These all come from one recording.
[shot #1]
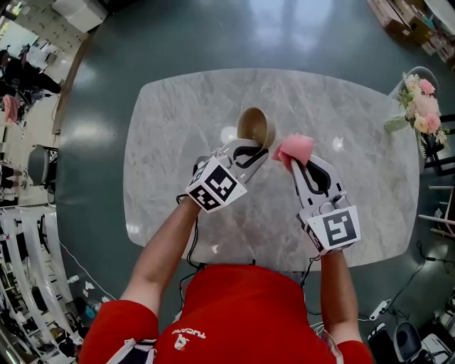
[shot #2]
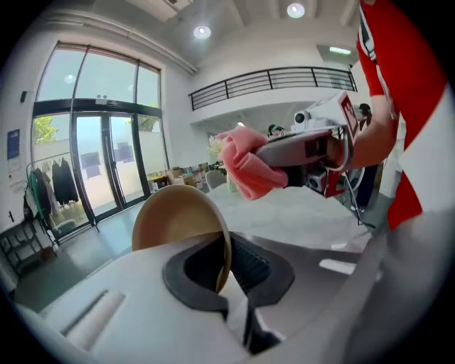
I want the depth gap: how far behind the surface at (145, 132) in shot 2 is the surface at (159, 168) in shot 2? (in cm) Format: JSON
{"result_cm": 49}
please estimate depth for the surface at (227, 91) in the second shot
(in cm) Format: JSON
{"result_cm": 303}
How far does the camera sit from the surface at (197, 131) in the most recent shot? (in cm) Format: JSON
{"result_cm": 414}
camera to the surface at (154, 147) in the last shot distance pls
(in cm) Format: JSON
{"result_cm": 278}
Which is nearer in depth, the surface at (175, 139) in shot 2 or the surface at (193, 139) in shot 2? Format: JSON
{"result": "surface at (175, 139) in shot 2"}
